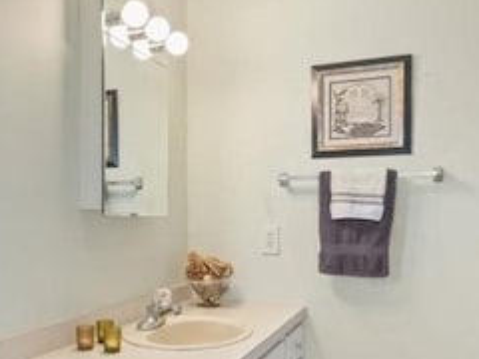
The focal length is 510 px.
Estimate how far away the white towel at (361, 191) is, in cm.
201.6
